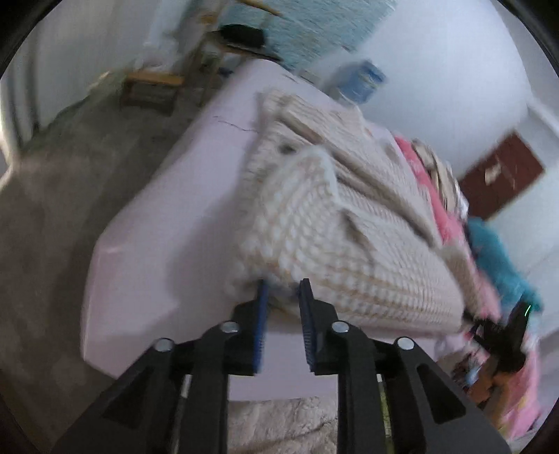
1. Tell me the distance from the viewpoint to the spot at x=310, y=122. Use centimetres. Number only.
29.5
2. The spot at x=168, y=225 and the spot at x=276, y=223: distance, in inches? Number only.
3.4
